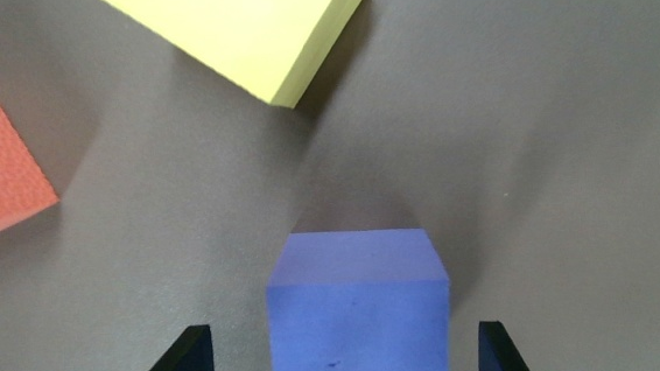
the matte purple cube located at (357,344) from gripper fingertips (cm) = 2.2
